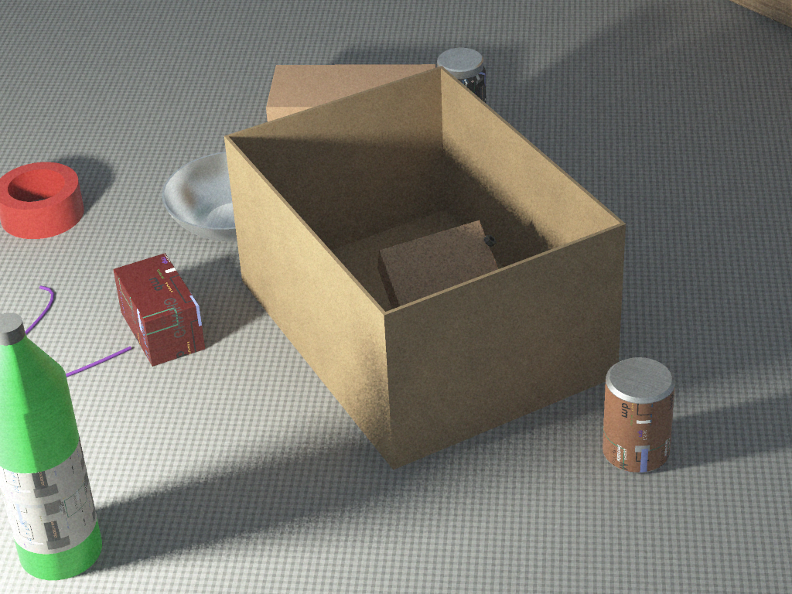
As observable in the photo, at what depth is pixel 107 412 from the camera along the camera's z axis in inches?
76.85

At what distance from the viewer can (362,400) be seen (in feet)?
6.140

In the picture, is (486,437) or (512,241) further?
(512,241)

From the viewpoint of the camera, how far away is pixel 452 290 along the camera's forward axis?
1.750 meters

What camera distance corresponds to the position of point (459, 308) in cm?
177.1

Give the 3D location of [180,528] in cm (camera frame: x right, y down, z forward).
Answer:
(-23.1, 24.8, 180.0)

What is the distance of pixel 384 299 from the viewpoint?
2.091 m

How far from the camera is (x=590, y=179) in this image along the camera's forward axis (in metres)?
2.284

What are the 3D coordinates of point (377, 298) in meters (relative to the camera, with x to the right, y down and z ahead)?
(-0.024, 0.001, 2.094)

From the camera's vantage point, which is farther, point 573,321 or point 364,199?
point 364,199

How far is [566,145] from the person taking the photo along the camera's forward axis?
2.351 m

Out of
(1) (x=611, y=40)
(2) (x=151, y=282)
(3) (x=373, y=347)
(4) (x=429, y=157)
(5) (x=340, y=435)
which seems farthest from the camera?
(1) (x=611, y=40)

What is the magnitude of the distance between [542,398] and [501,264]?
272 millimetres

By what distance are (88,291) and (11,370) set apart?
1.784ft

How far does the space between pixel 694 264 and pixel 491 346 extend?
41.6cm

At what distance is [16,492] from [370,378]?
15.57 inches

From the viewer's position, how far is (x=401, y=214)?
220.3 centimetres

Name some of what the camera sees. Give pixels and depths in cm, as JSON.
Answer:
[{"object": "bottle", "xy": [42, 462], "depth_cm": 164.8}, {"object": "box", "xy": [159, 309], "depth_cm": 198.7}]
